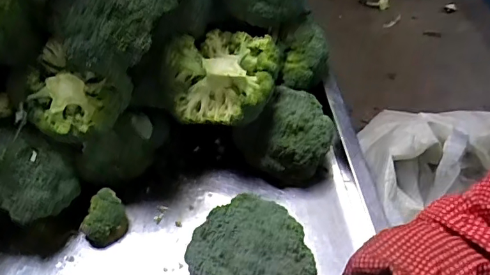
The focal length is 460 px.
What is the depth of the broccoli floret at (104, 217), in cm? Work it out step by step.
Opposite edges: (81, 232), (121, 200)
True size ~ 6.4 cm
Apparent size = sqrt((121 - 81)**2 + (232 - 200)**2) = 51 px
Distance = focal length * true size / apparent size = 460 * 6.4 / 51 = 57.7 cm
